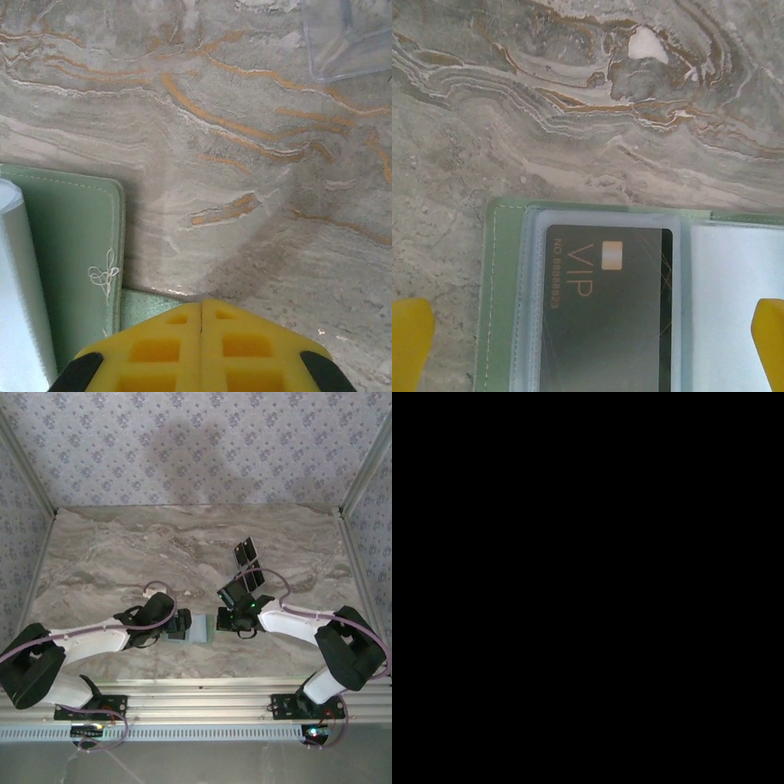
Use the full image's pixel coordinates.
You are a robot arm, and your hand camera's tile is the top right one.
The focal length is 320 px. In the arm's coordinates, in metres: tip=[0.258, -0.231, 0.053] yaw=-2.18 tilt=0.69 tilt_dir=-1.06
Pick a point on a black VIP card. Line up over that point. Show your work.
Black VIP card: at (604, 310)
Going straight down, the gripper lands at: (564, 301)
Offset right in the image ≈ 0.016 m
Offset up in the image ≈ -0.004 m
Image right, in the arm's axes = (cos(yaw), sin(yaw)) = (cos(-2.18), sin(-2.18)) = (-0.572, -0.820)
Image up, in the arm's axes = (-sin(yaw), cos(yaw)) = (0.820, -0.572)
Move = offset right × image right + offset up × image up = 0.016 × (-0.572, -0.820) + (-0.004) × (0.820, -0.572) = (-0.012, -0.011) m
New position = tip + move = (0.258, -0.231) + (-0.012, -0.011) = (0.246, -0.242) m
Distance to move = √((-0.012)² + (-0.011)²) = 0.016 m
Lined up before moving (within 0.02 m)? 0.016 < 0.02, so yes
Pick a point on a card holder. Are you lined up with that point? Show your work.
Card holder: at (498, 286)
Going straight down, the gripper lands at: (564, 301)
Offset right in the image ≈ -0.024 m
Offset up in the image ≈ 0.005 m
Image right, in the arm's axes = (cos(yaw), sin(yaw)) = (cos(-2.18), sin(-2.18)) = (-0.572, -0.820)
Image up, in the arm's axes = (-sin(yaw), cos(yaw)) = (0.820, -0.572)
Move = offset right × image right + offset up × image up = -0.024 × (-0.572, -0.820) + 0.005 × (0.820, -0.572) = (0.018, 0.017) m
New position = tip + move = (0.258, -0.231) + (0.018, 0.017) = (0.276, -0.214) m
Distance to move = √(0.018² + 0.017²) = 0.025 m
Lined up (within 0.02 m)? 0.025 ≥ 0.02, so no
